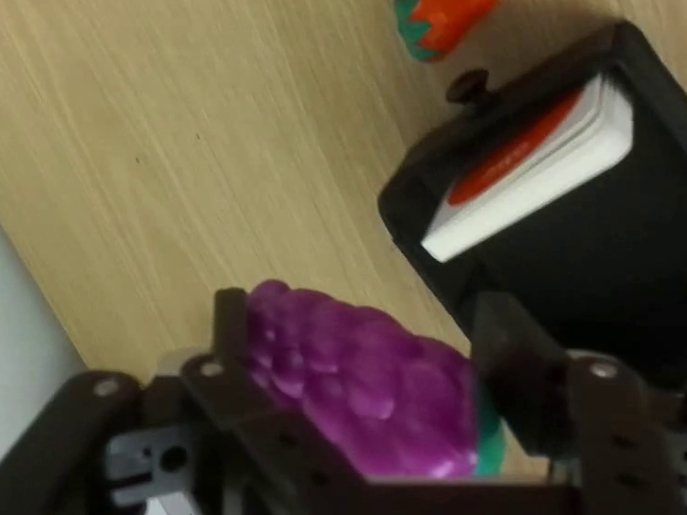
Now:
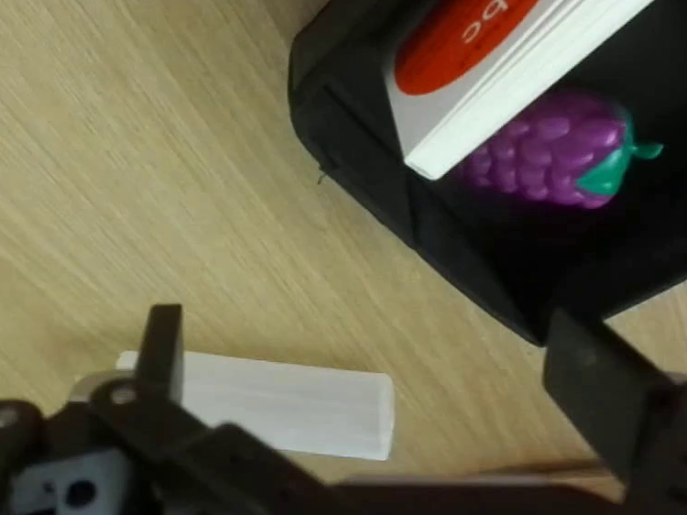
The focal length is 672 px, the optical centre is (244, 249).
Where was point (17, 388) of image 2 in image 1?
[168, 351]
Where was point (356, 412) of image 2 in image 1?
hidden
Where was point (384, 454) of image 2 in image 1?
hidden
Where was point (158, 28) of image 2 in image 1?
[319, 121]
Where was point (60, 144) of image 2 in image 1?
[240, 182]
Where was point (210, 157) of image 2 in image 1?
[337, 215]
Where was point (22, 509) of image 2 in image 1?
on the gripper
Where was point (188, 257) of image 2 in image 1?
[308, 285]
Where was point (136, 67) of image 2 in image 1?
[300, 143]
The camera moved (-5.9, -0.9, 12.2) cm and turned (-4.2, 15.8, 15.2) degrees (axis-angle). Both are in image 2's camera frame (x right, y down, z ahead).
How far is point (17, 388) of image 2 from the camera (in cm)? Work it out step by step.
Same point in image 1: (168, 351)
Lens distortion: small
With the camera's turn undone = (168, 351) rotated by (4.2, -15.8, -15.2) degrees = (-1, 349)
Parallax in y = 349 - 388 = -39 px
Pixels from centre = 349 - 249 = 100 px
Depth = (focal length * move down - pixels from centre * move ahead) / parallax = (672 * (-0.9) - 100 * 12.2) / (-39) = (-604.8 - 1220) / (-39) = -1824.8 / (-39) = 46.8 cm
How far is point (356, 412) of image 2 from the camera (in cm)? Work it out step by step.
Same point in image 1: hidden, so can't triangulate
Estimated depth ≈ 39.6 cm
